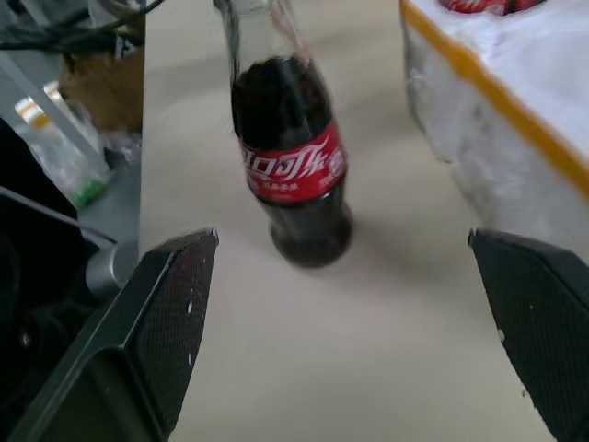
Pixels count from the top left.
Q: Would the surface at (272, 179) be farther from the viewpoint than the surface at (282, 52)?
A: Yes
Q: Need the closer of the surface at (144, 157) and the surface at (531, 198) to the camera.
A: surface at (531, 198)
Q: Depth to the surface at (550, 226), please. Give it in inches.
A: 7
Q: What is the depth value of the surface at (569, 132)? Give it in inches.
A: 6
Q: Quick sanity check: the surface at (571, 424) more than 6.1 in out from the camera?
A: No
